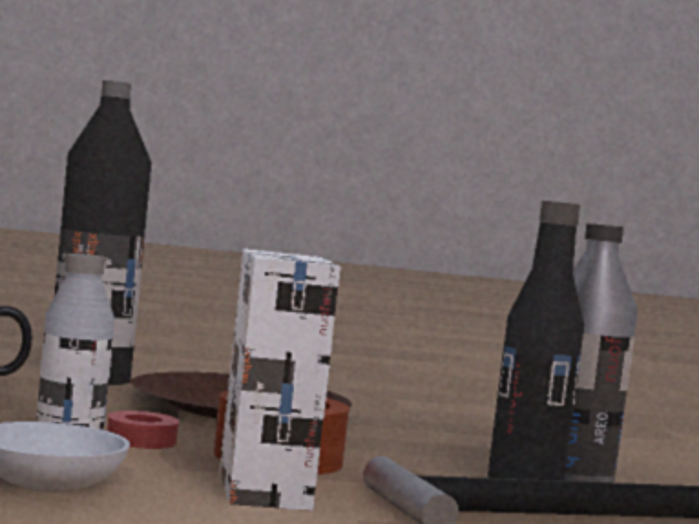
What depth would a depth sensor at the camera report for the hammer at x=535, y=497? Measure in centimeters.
90 cm
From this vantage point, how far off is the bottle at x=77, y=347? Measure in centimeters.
91 cm
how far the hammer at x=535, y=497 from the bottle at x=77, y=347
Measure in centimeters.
36 cm
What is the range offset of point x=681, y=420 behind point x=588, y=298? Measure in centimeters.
48 cm
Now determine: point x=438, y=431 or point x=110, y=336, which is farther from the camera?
Point x=438, y=431
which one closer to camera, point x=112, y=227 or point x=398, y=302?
Point x=112, y=227
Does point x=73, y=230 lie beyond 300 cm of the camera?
No
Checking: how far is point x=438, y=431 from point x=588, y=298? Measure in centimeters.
27 cm
